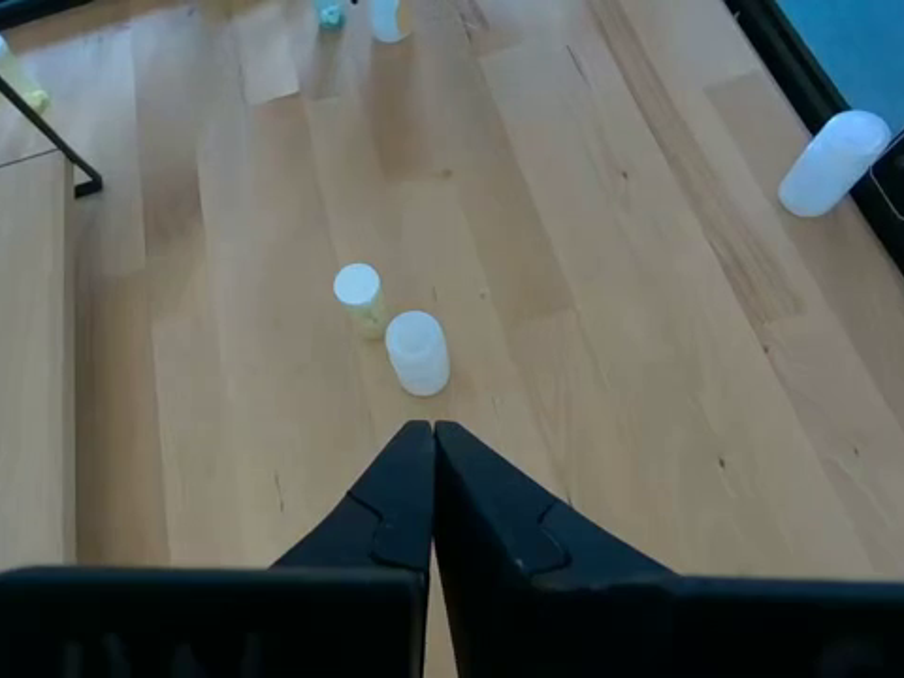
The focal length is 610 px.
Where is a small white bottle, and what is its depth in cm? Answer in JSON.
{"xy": [842, 153], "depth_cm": 33.9}
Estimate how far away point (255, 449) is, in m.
0.390
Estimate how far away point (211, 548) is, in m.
0.372
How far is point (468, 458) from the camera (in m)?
0.085
